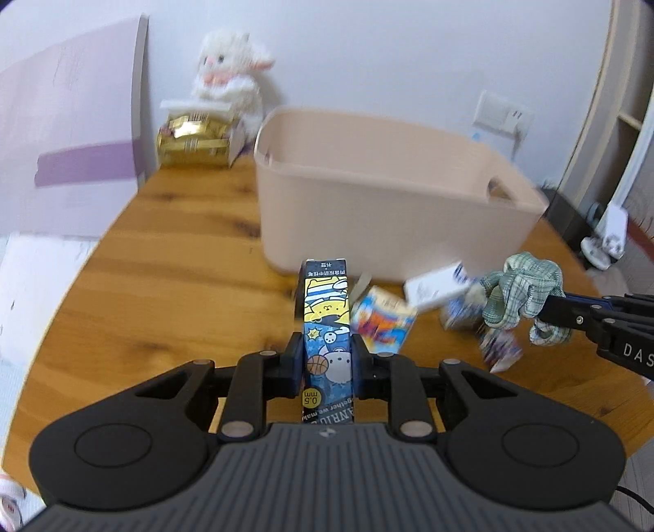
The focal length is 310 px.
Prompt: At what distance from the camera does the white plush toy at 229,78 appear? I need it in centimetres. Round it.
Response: 46

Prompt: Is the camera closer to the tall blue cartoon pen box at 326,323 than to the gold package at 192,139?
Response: yes

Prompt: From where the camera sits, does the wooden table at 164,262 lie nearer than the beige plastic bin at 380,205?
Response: no

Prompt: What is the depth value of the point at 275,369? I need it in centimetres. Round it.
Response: 10

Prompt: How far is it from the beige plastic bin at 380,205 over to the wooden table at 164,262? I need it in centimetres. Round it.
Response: 23

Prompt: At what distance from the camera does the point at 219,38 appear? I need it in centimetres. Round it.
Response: 41

